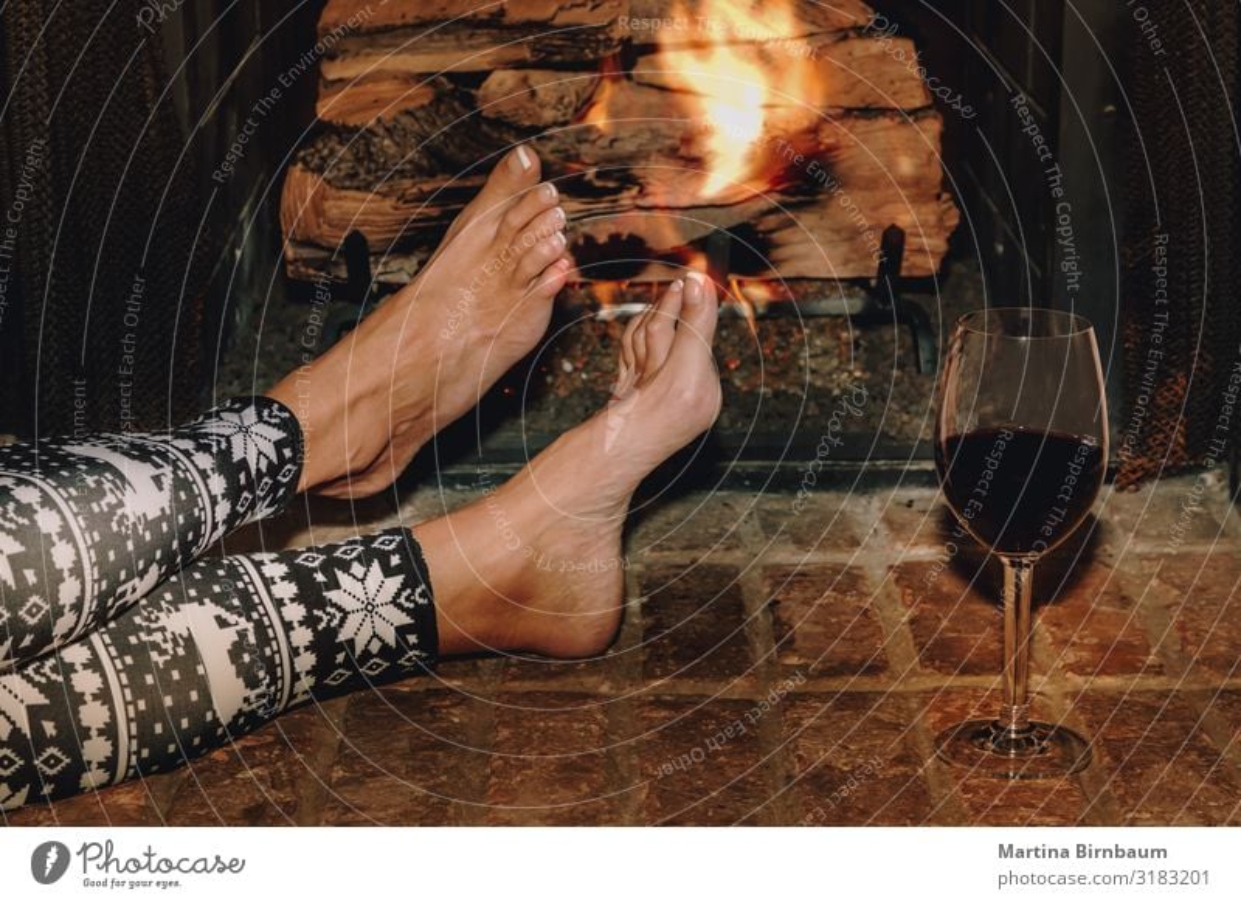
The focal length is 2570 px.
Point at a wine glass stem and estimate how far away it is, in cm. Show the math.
Position in the image: (1016, 644)
Endpoints: (1015, 733), (1018, 559)
Apparent size = √((1018 − 1015)² + (733 − 559)²) = 174 px
True size ≈ 8.4 cm
Distance = focal length × true size ÷ apparent size = 2570 × 8.4 ÷ 174 = 124.1 cm
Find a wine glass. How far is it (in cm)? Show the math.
Position in the image: (1019, 494)
Endpoints: (1015, 773), (1024, 307)
Apparent size = √((1024 − 1015)² + (773 − 307)²) = 466 px
True size ≈ 21.4 cm
Distance = focal length × true size ÷ apparent size = 2570 × 21.4 ÷ 466 = 118.0 cm
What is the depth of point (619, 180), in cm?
161.3
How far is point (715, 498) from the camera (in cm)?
161.8
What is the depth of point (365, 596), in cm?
132.7
